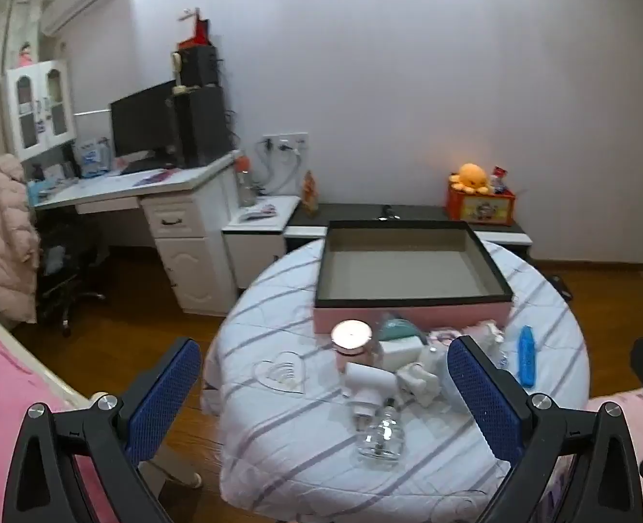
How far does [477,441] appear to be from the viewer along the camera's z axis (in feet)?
0.782

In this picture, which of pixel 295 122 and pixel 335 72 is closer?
pixel 335 72

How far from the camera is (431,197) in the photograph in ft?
4.911

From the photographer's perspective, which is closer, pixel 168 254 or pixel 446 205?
pixel 168 254

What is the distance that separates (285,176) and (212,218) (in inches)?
19.51

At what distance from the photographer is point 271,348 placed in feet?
1.246

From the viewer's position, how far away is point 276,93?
4.325 ft

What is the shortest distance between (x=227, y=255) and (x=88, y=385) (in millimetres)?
1017

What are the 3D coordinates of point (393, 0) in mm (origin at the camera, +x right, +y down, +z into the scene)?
(344, -1229, 974)

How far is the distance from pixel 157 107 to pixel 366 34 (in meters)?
1.129

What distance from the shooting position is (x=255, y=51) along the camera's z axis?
1.201 metres

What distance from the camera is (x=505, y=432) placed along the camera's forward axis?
2.43 inches

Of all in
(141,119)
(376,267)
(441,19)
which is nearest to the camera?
(376,267)

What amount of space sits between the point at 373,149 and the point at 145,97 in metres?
1.276

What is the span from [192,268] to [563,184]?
209.4cm

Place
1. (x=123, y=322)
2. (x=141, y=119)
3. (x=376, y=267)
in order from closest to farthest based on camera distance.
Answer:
(x=376, y=267), (x=141, y=119), (x=123, y=322)

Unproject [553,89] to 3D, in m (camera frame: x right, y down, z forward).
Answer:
(1.252, -0.907, 1.025)

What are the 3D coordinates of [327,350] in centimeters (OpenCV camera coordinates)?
(0.7, 11.5, 37.4)

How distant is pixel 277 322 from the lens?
1.380 feet

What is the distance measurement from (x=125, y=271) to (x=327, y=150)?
168.3 centimetres

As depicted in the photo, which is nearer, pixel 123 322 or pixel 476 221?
pixel 476 221

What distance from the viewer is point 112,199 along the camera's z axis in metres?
1.148

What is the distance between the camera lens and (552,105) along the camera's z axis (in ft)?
3.527
